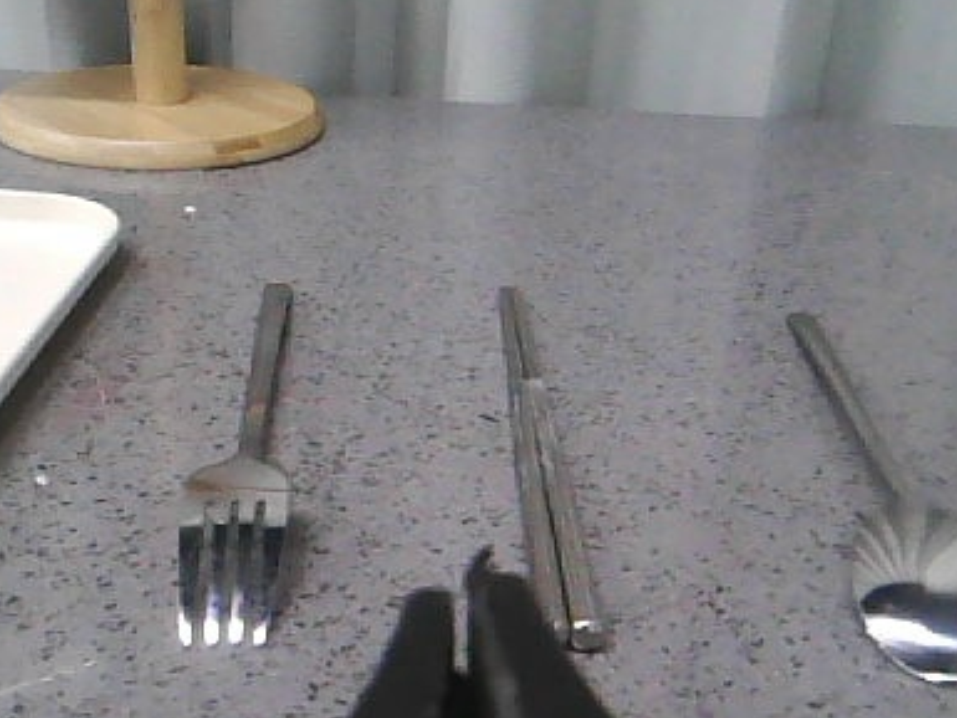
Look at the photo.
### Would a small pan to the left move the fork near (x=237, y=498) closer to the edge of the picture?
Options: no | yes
no

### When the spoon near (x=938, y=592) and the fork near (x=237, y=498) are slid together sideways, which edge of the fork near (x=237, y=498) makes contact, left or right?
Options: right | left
right

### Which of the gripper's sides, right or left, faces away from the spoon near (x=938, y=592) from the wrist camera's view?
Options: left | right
left

